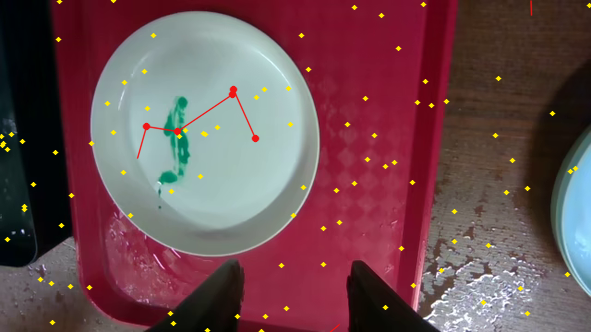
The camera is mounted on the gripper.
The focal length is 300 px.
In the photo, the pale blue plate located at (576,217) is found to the right of the gripper.
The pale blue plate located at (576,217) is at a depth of 0.21 metres.
